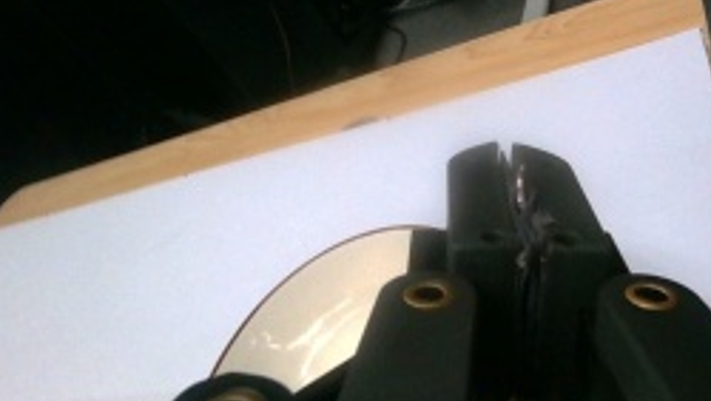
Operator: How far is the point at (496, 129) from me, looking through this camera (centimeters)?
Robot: 34.9
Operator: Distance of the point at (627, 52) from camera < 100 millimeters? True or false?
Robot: false
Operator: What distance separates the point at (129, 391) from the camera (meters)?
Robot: 0.377
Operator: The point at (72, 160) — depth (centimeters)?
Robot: 159.2
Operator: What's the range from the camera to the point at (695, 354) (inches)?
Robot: 2.3
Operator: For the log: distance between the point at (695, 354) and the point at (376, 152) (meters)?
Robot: 0.348
